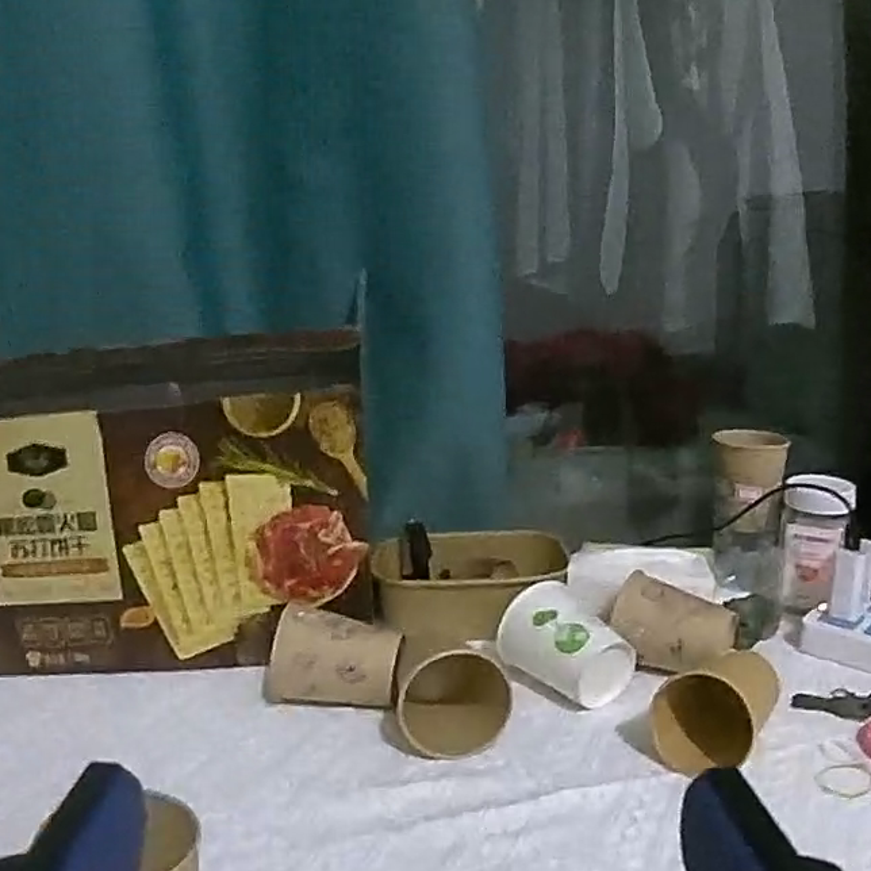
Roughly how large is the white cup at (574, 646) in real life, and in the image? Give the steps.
True span: about 10.1 cm
Edges: (509, 608), (630, 680)
Apparent span = sqrt((630 - 509)^2 + (680 - 608)^2) = 141 px
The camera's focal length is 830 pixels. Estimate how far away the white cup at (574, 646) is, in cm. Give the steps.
Distance = focal length * true span / apparent span = 830 * 10.1 / 141 = 59.5 cm
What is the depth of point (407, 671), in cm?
52.0
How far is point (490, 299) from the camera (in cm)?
66.6
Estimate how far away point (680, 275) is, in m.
1.291
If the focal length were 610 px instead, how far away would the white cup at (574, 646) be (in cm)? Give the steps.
Distance = focal length * true span / apparent span = 610 * 10.1 / 141 = 43.7 cm
